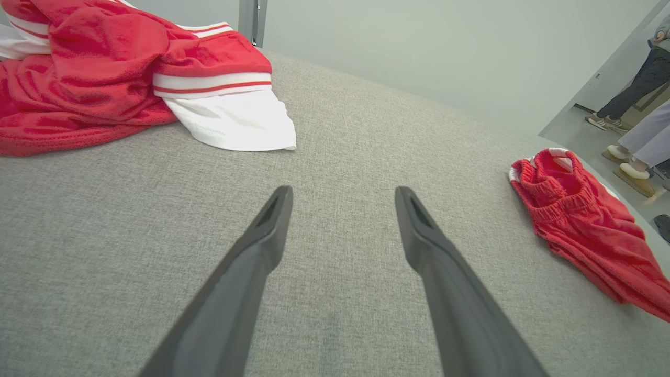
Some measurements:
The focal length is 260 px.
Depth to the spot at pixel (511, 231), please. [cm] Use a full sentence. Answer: The range from the camera to the spot at pixel (511, 231) is 23.8cm.
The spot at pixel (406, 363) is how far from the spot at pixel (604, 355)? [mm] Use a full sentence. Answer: Taking depth into account, the spot at pixel (604, 355) and the spot at pixel (406, 363) are 189mm apart.
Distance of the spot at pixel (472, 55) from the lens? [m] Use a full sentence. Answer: The spot at pixel (472, 55) sits 0.657m from the camera.
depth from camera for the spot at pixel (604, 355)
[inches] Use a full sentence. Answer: The range from the camera to the spot at pixel (604, 355) is 7.7in.
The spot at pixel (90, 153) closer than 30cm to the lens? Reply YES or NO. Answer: YES
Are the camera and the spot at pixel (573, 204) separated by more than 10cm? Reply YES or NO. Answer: YES
